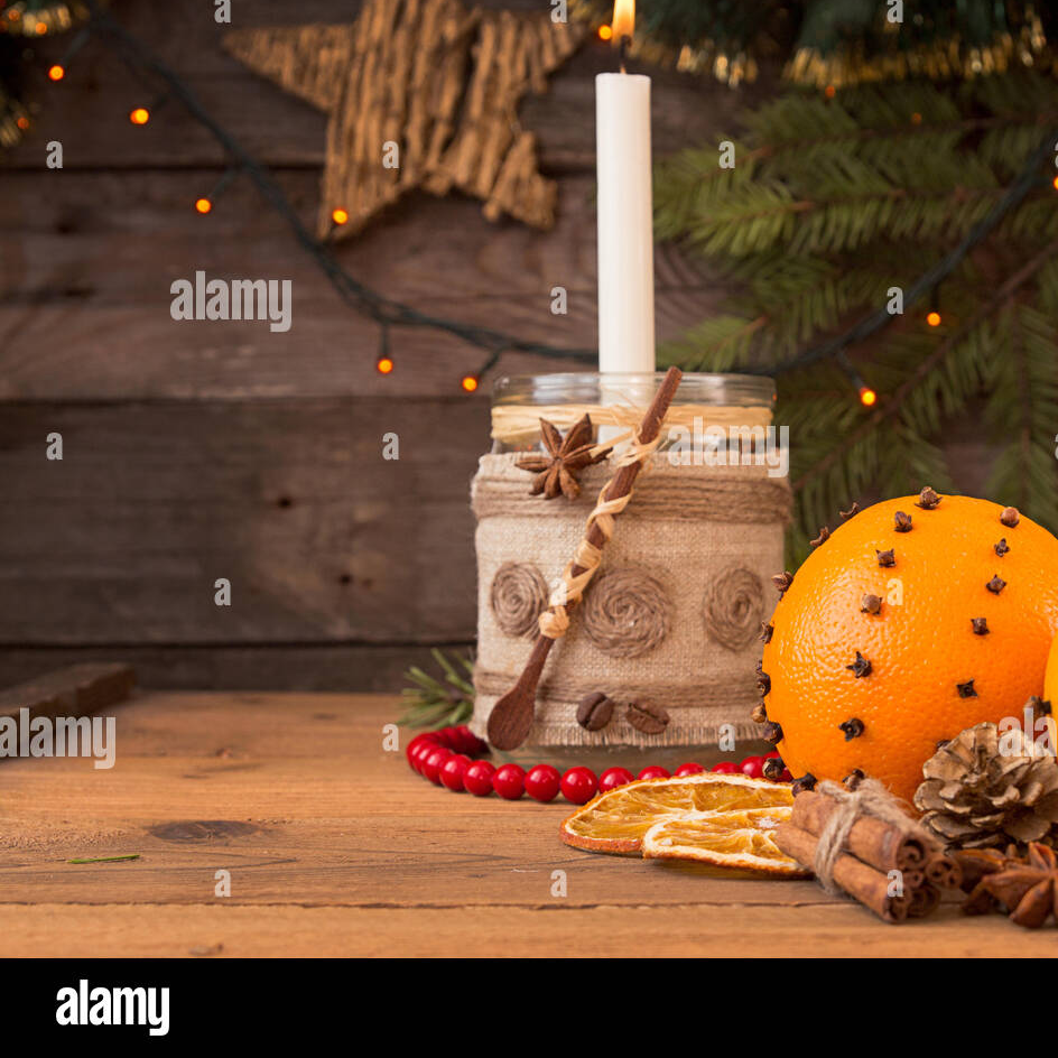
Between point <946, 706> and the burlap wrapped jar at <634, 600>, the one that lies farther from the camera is the burlap wrapped jar at <634, 600>.
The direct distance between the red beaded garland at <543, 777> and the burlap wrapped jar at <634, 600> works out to 7.0 centimeters.
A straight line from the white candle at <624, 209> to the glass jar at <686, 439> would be 8.8 centimeters long.
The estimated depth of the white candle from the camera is 69.5 centimeters.
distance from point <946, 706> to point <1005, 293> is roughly 35.7 centimeters
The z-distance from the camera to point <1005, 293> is 89.7 centimeters.
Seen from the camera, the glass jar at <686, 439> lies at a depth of 68.8 centimeters.
